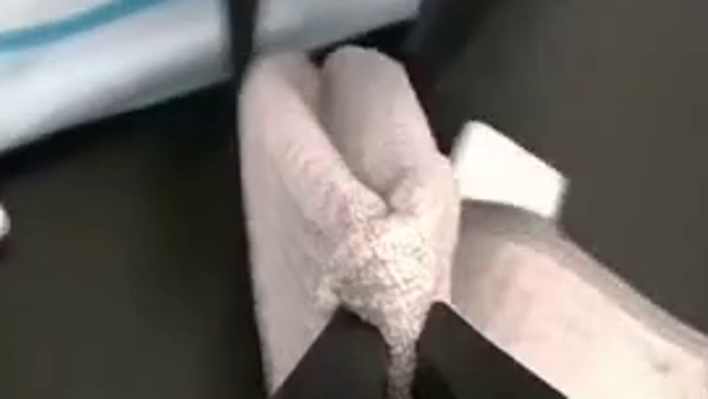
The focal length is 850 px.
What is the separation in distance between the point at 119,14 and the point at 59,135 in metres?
0.043

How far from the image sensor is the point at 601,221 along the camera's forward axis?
27.8cm

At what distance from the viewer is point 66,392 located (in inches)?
8.57

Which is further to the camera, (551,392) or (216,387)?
(216,387)

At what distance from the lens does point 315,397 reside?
0.077 meters

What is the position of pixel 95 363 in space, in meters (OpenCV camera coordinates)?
(-0.069, 0.044, 0.223)

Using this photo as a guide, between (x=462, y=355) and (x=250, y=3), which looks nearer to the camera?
(x=462, y=355)

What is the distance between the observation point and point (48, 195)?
0.241 meters

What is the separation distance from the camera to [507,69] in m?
0.299

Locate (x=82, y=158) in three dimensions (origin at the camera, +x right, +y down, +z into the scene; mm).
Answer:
(-81, -12, 249)

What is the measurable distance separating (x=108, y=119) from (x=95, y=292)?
0.185 ft

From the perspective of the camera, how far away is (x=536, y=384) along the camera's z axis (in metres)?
0.081

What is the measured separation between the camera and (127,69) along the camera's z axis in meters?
0.251

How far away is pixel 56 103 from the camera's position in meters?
0.241

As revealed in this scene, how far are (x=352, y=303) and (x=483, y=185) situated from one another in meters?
0.180

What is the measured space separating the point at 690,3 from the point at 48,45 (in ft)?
0.781

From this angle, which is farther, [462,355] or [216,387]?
[216,387]

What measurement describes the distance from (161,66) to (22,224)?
0.063 m

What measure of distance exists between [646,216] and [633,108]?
0.042m

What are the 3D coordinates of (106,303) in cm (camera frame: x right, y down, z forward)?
(-6.8, 2.9, 23.0)

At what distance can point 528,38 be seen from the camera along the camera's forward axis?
0.307 metres
